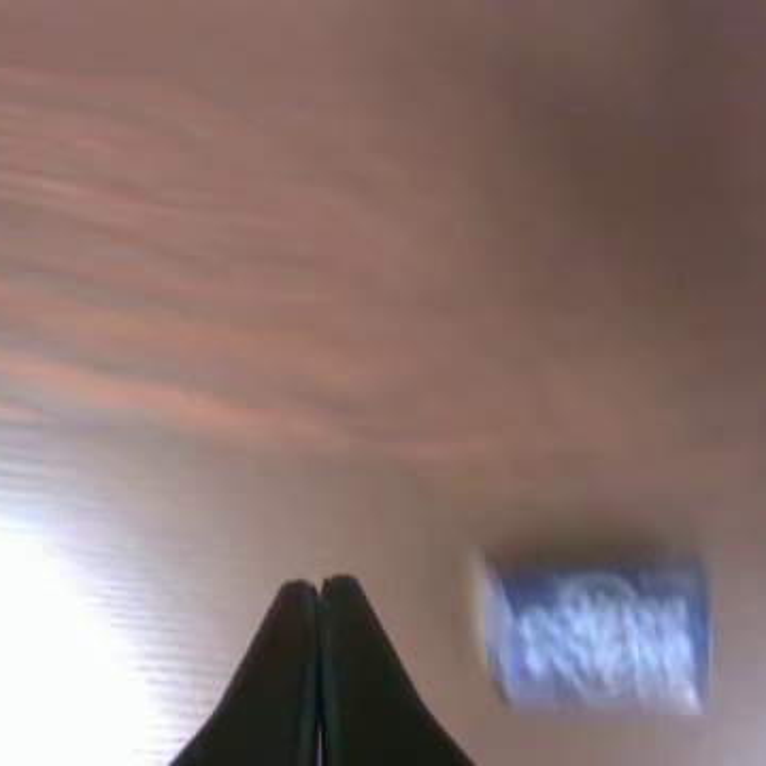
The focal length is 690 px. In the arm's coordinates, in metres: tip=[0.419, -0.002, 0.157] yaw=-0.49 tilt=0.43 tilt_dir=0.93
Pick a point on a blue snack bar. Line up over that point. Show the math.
Blue snack bar: at (596, 637)
Where the gripper would land: (279, 472)
Offset right in the picture ≈ 0.113 m
Offset up in the picture ≈ -0.057 m
Picture right, in the arm's axes = (cos(yaw), sin(yaw)) = (cos(-0.49), sin(-0.49)) = (0.882, -0.471)
Picture up, in the arm's axes = (-sin(yaw), cos(yaw)) = (0.471, 0.882)
Move = offset right × picture right + offset up × picture up = 0.113 × (0.882, -0.471) + (-0.057) × (0.471, 0.882) = (0.073, -0.103) m
New position = tip + move = (0.419, -0.002) + (0.073, -0.103) = (0.492, -0.105) m
Length of the move = √(0.073² + (-0.103)²) = 0.126 m
Lined up before the move (within 0.02 m)? 0.126 ≥ 0.02, so no
